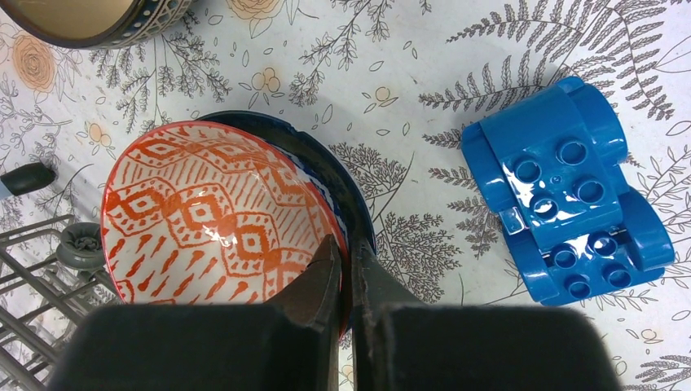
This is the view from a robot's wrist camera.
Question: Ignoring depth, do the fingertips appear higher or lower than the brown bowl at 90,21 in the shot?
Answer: lower

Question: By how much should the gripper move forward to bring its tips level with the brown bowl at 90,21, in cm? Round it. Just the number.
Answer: 8

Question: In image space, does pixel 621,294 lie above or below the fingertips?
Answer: below

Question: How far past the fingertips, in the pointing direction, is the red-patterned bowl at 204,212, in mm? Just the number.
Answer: 30

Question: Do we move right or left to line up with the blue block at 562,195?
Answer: right

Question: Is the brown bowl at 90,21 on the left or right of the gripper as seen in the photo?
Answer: left

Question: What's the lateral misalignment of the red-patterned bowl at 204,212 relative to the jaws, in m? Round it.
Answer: left by 0.07

